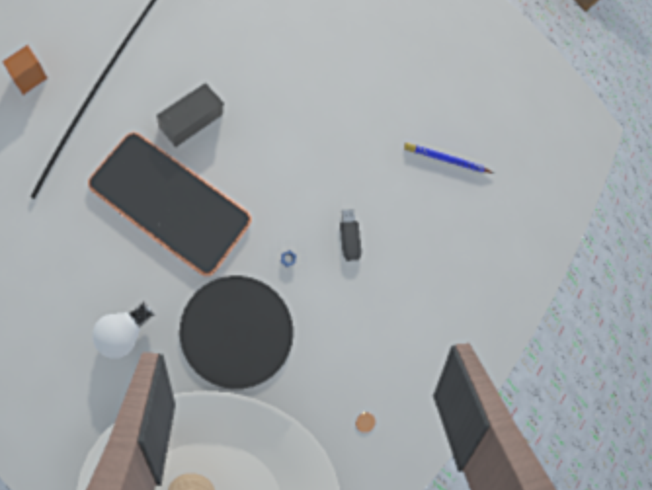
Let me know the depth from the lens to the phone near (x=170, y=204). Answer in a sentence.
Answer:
The range from the camera to the phone near (x=170, y=204) is 36 centimetres.
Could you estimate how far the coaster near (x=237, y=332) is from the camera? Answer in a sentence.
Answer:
Relative to the camera, the coaster near (x=237, y=332) sits at a depth of 36 centimetres.
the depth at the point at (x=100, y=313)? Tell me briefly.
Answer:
The camera depth at the point at (x=100, y=313) is 33 centimetres.
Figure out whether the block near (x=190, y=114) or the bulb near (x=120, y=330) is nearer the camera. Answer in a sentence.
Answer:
Of the bulb near (x=120, y=330) and the block near (x=190, y=114), the camera is closer to the bulb.
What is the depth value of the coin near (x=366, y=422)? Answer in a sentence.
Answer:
In camera coordinates, the coin near (x=366, y=422) has a depth of 37 centimetres.
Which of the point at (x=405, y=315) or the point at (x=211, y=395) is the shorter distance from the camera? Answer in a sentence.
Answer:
Comparing how far the point at (x=405, y=315) and the point at (x=211, y=395) are from the camera, the nearer is the point at (x=211, y=395).
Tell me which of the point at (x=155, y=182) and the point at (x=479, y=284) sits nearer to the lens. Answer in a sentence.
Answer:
Between the point at (x=479, y=284) and the point at (x=155, y=182), the nearer to the camera turns out to be the point at (x=155, y=182).
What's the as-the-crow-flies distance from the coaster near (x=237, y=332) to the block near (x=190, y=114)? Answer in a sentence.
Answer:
From the coaster near (x=237, y=332) to the block near (x=190, y=114) it is 20 centimetres.
